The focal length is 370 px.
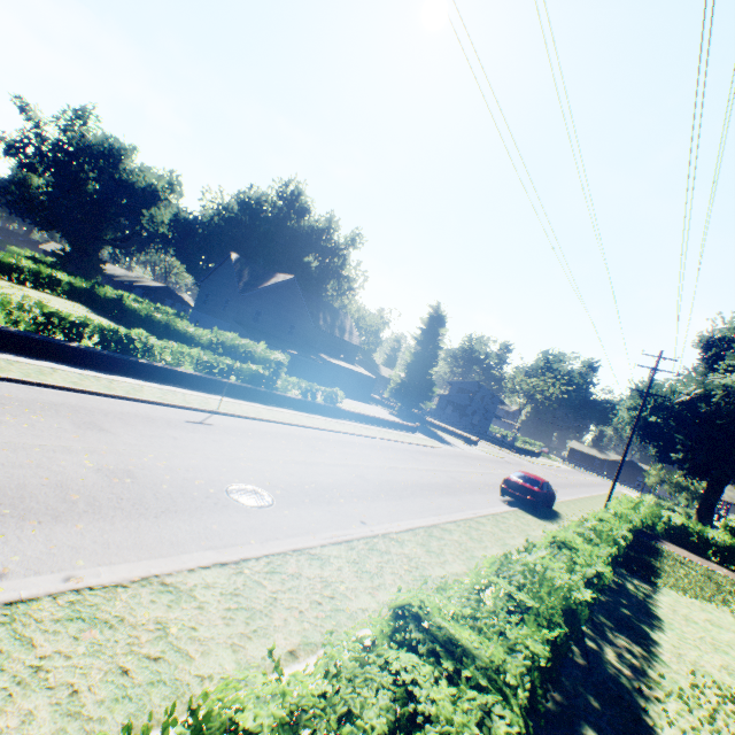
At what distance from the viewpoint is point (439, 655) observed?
3256 millimetres

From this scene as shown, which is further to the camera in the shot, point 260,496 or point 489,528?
point 489,528

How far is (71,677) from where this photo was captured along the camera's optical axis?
3324mm

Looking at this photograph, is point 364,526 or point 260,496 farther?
point 364,526

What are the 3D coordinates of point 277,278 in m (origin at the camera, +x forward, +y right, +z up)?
(42.81, -10.50, 10.37)

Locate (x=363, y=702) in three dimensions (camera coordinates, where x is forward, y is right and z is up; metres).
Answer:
(2.40, -0.03, -2.19)

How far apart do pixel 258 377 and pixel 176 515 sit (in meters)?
14.4

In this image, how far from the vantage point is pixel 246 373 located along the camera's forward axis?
1998 cm

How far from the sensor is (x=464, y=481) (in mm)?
19734

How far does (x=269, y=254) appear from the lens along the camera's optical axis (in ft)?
187

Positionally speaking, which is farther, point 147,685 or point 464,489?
point 464,489

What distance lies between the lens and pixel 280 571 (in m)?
5.98

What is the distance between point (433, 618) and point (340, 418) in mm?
21837

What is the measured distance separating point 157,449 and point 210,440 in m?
2.17

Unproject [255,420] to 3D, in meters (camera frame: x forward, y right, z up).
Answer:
(16.00, -4.88, -2.33)

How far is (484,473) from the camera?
25.1 m

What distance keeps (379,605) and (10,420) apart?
27.8 feet

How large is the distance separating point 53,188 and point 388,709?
290 feet

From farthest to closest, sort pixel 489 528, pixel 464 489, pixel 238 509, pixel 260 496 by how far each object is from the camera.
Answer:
pixel 464 489, pixel 489 528, pixel 260 496, pixel 238 509

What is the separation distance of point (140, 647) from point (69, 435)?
621cm

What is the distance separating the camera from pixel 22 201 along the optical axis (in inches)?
2350

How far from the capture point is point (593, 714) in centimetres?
552

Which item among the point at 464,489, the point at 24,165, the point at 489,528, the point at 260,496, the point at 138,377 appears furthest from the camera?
the point at 24,165
